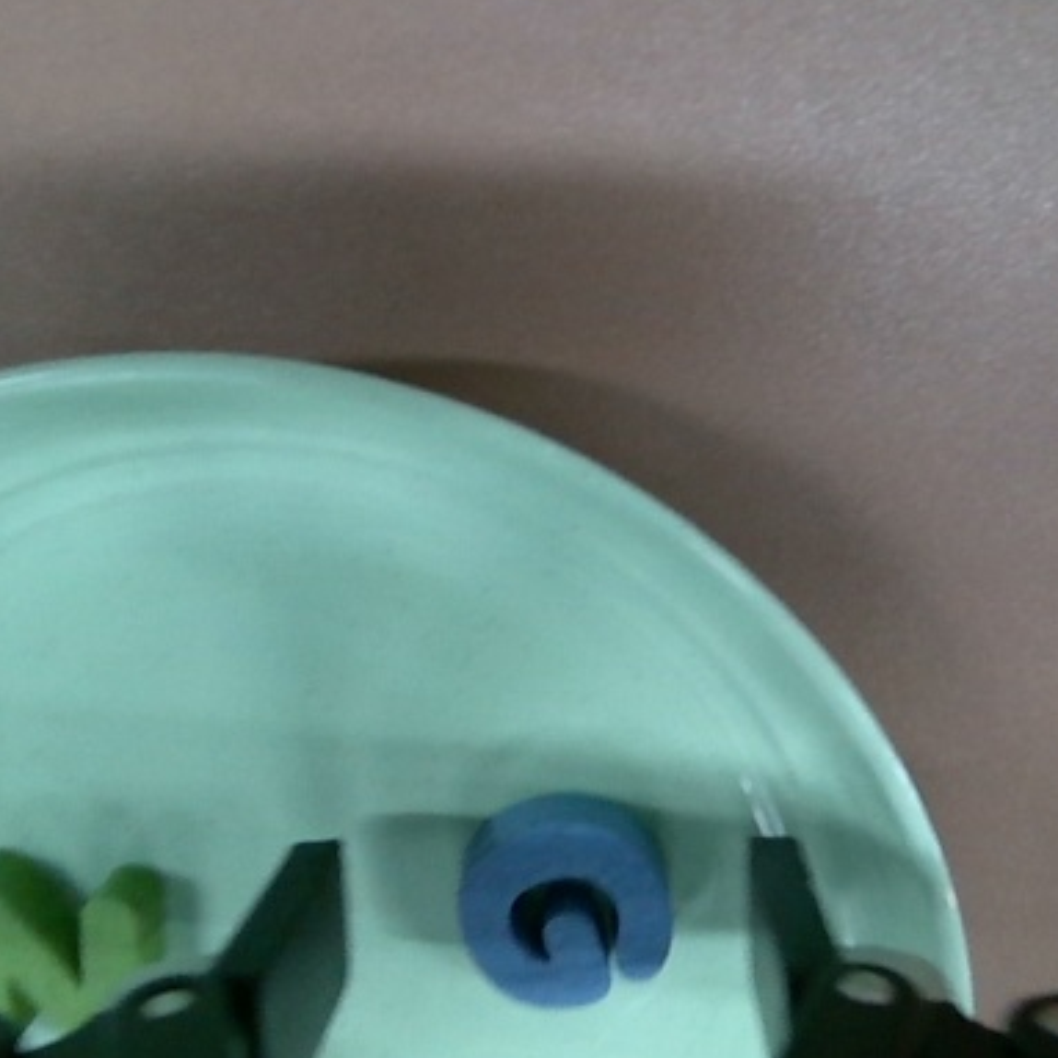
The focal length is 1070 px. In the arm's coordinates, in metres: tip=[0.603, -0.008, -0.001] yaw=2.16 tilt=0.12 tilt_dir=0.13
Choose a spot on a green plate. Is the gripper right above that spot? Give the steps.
Green plate: at (186, 614)
Spot straight below the gripper: (544, 885)
Gap right in the picture ≈ -0.051 m
Gap up in the picture ≈ 0.045 m
Picture right, in the arm's axes = (cos(yaw), sin(yaw)) = (cos(2.16), sin(2.16)) = (-0.556, 0.831)
Picture up, in the arm's axes = (-sin(yaw), cos(yaw)) = (-0.831, -0.556)
Move = gap right × picture right + gap up × picture up = -0.051 × (-0.556, 0.831) + 0.045 × (-0.831, -0.556) = (-0.009, -0.067) m
Target = tip + move = (0.603, -0.008) + (-0.009, -0.067) = (0.594, -0.075) m
Length of the move = √((-0.009)² + (-0.067)²) = 0.068 m
Lined up (within 0.02 m)? 0.068 ≥ 0.02, so no
